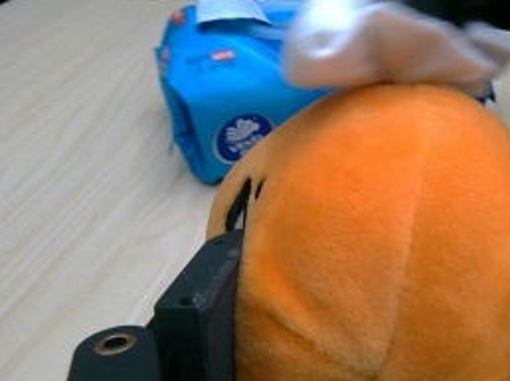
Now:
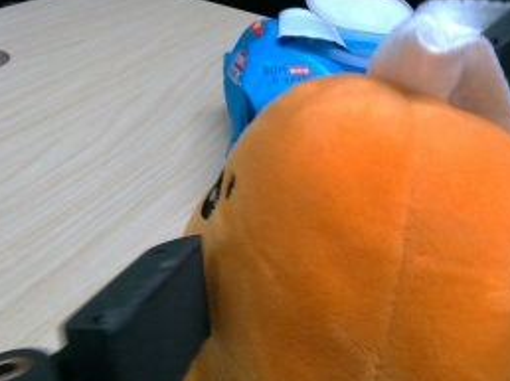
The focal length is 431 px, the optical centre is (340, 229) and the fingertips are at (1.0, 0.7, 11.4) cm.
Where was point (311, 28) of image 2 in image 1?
[229, 9]
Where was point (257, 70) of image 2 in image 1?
[181, 61]
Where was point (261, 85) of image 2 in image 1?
[188, 77]
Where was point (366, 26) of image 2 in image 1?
out of view
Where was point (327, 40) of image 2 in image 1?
[246, 18]
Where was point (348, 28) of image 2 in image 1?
out of view
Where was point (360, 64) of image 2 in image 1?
[284, 36]
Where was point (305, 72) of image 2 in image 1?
[229, 55]
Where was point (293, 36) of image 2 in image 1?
[212, 20]
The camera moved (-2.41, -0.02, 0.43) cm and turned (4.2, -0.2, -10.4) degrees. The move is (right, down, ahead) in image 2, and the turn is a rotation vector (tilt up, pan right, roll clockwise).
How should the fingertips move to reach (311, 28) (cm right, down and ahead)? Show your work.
In image 1: (229, 9)
Lens distortion: small
With the camera's turn undone = (229, 9) rotated by (-4.2, 0.2, 10.4) degrees = (272, 32)
Parallax in x = 272 - 311 = -39 px
Pixels from centre = 272 - 340 = -68 px
Depth = (focal length * move right - pixels from centre * move ahead) / parallax = (431 * (-2.41) - (-68) * 0.43) / (-39) = (-1038.71 - (-29.24)) / (-39) = -1009.47 / (-39) = 25.9 cm
Right of the camera = (x - centre x) * depth / focal length = (311 - 340) * 25.9 / 431 = -1.7 cm
Down from the camera = (y - centre y) * depth / focal length = (28 - 229) * 25.9 / 431 = -12.1 cm
Offset = (right, down, depth) - fingertips = (-1.7, -12.1, 25.9) - (1.0, 0.7, 11.4) = (-2.7, -12.8, 14.5) cm
Would closing now pinch that exact spot? no
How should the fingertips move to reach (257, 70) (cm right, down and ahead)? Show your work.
In image 1: (181, 61)
Lens distortion: small
With the camera's turn undone = (181, 61) rotated by (-4.2, 0.2, 10.4) degrees = (216, 72)
Parallax in x = 216 - 257 = -41 px
Pixels from centre = 216 - 340 = -124 px
Depth = (focal length * move right - pixels from centre * move ahead) / parallax = (431 * (-2.41) - (-124) * 0.43) / (-41) = (-1038.71 - (-53.32)) / (-41) = -985.39 / (-41) = 24.0 cm
Right of the camera = (x - centre x) * depth / focal length = (257 - 340) * 24.0 / 431 = -4.6 cm
Down from the camera = (y - centre y) * depth / focal length = (70 - 229) * 24.0 / 431 = -8.9 cm
Offset = (right, down, depth) - fingertips = (-4.6, -8.9, 24.0) - (1.0, 0.7, 11.4) = (-5.6, -9.6, 12.6) cm
Would closing now pinch that exact spot? no
